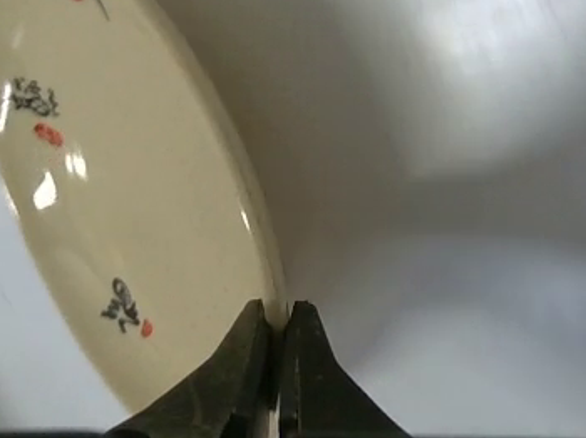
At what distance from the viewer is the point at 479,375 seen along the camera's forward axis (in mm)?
153

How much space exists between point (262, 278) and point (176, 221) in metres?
0.057

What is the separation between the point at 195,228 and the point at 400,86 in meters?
0.073

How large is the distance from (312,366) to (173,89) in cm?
8.6

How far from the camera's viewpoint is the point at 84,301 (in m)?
0.230

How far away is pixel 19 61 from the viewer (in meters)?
0.193

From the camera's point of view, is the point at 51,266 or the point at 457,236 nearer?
the point at 457,236

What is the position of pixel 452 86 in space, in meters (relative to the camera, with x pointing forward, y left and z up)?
(0.125, -0.030, 0.025)

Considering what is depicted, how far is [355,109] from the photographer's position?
5.56 inches

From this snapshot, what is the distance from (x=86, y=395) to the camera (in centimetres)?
30.3

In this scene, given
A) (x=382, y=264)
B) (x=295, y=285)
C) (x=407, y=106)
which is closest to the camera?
(x=407, y=106)

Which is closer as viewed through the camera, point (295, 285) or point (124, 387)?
point (295, 285)

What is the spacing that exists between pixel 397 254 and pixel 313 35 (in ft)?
0.173

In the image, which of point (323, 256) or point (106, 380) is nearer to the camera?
point (323, 256)

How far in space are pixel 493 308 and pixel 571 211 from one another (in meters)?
0.031

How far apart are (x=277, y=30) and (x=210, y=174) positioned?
0.130 feet

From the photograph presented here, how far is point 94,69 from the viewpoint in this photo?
17.8 cm

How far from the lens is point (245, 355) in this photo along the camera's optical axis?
10.7cm

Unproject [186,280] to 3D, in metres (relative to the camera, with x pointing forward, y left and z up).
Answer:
(0.192, 0.031, -0.018)

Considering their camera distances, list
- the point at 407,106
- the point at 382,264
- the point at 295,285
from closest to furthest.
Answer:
the point at 407,106
the point at 382,264
the point at 295,285

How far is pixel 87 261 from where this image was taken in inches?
8.79

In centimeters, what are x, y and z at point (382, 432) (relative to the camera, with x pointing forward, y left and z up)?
(7.7, -1.1, -2.5)

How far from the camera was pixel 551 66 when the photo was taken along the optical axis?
0.368ft
